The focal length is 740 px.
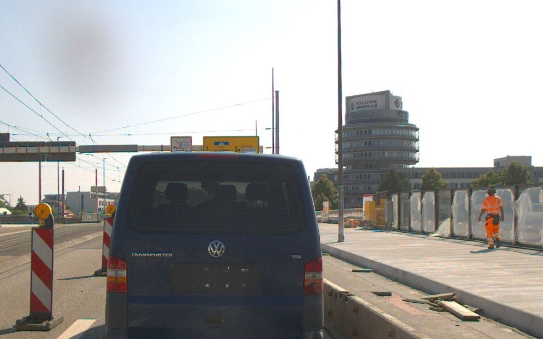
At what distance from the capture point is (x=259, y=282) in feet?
18.9

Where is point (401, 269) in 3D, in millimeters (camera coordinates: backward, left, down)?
(-16886, -2918, 2158)

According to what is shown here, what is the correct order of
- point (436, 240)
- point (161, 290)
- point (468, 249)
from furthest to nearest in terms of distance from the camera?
point (436, 240) → point (468, 249) → point (161, 290)

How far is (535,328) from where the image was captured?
1005 cm

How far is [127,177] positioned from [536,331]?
6.51 m

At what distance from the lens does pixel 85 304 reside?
36.4ft

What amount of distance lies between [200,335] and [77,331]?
11.8 ft

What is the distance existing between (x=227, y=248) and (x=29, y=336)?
388 centimetres

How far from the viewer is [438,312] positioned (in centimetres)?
1176

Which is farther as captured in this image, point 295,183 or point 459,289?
point 459,289

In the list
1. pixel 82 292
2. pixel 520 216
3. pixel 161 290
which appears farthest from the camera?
pixel 520 216

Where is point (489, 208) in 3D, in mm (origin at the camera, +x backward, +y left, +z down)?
(-22291, -6401, 1104)

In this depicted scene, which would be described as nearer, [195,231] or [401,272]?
[195,231]

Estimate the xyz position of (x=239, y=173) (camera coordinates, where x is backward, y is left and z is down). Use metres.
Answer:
(-5.86, 0.25, 0.03)

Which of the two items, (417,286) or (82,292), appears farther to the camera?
(417,286)

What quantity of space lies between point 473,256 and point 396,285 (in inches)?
171

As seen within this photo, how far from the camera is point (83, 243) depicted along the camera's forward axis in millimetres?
27635

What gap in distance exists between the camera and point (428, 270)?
16.0 meters

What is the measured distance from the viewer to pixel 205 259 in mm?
5737

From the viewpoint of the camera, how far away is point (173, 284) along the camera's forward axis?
224 inches

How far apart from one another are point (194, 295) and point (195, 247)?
352mm

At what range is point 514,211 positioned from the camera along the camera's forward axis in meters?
23.3

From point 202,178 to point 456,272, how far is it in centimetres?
1066
